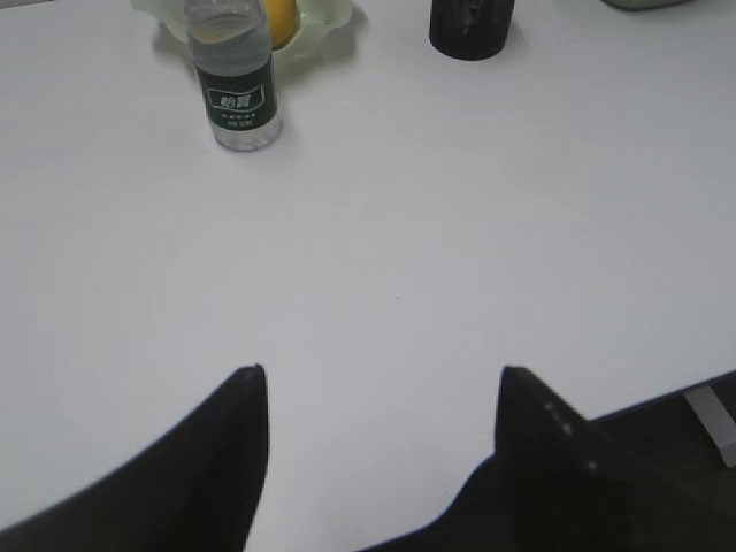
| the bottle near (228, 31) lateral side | left |
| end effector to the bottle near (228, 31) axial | 12.5in |
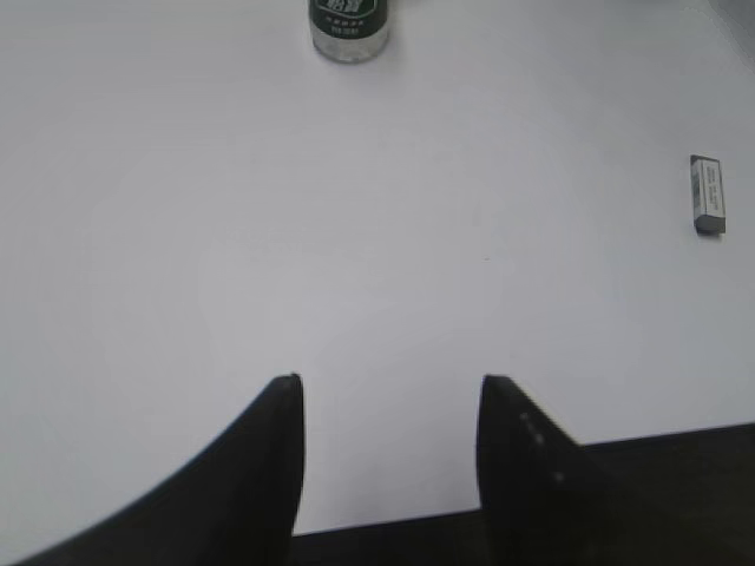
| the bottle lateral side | left |
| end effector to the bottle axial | 13.1in |
